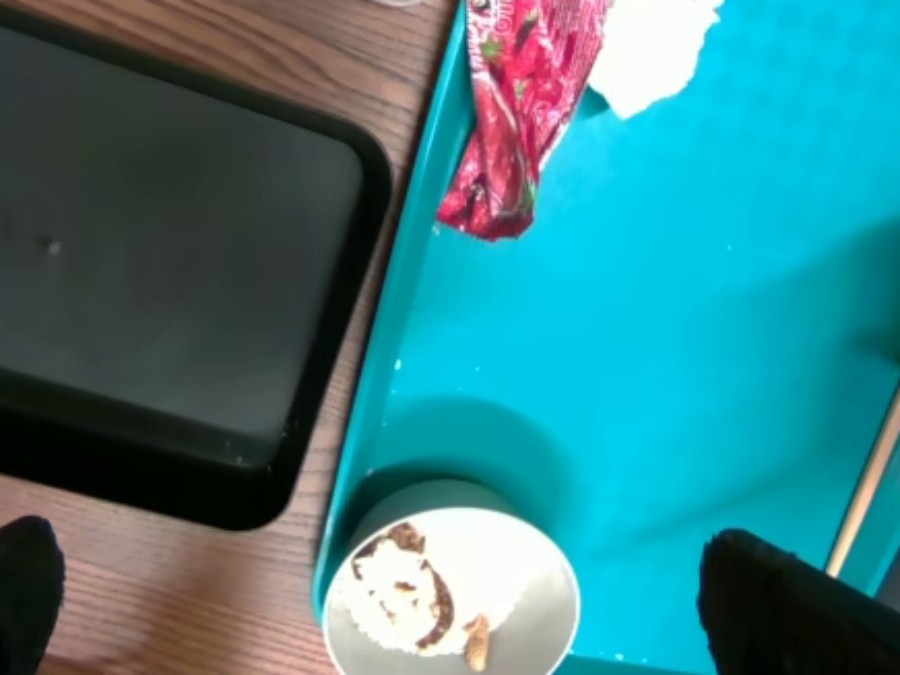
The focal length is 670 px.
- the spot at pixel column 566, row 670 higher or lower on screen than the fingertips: lower
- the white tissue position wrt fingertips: right 10.7 cm, up 6.8 cm, forward 20.8 cm
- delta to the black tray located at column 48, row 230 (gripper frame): left 14.8 cm, down 2.3 cm, forward 21.1 cm
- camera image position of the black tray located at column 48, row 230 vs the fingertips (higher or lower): higher
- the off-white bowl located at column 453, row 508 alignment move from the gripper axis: right 3.2 cm, down 14.2 cm
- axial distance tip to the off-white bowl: 16.8 cm
